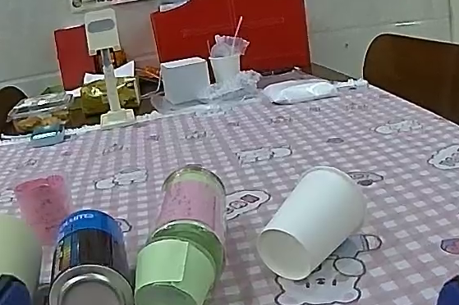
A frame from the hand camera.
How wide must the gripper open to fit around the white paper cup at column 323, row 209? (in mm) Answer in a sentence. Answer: In reality, the white paper cup at column 323, row 209 is 59 millimetres wide.
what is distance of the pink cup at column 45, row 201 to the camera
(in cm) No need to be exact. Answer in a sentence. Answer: The depth of the pink cup at column 45, row 201 is 51 centimetres.
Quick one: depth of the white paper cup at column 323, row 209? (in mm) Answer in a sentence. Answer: Looking through the camera, the white paper cup at column 323, row 209 is about 413 millimetres away.
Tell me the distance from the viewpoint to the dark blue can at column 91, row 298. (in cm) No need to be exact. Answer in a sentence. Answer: The dark blue can at column 91, row 298 lies at roughly 35 centimetres from the camera.
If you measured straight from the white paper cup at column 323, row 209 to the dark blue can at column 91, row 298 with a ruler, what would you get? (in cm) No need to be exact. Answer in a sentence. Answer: The straight-line distance between the white paper cup at column 323, row 209 and the dark blue can at column 91, row 298 is 20 centimetres.
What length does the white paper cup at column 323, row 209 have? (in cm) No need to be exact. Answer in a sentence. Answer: In the real world, the longest dimension of the white paper cup at column 323, row 209 is about 11 centimetres.
